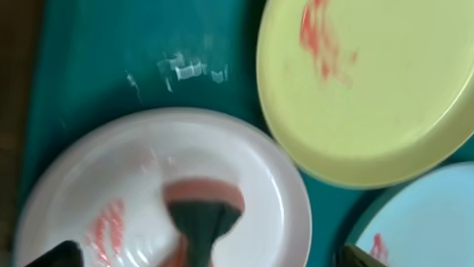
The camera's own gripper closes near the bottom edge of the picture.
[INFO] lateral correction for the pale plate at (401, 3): right
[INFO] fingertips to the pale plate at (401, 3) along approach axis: 18.1 centimeters
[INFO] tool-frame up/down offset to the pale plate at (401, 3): 4.1 centimeters up
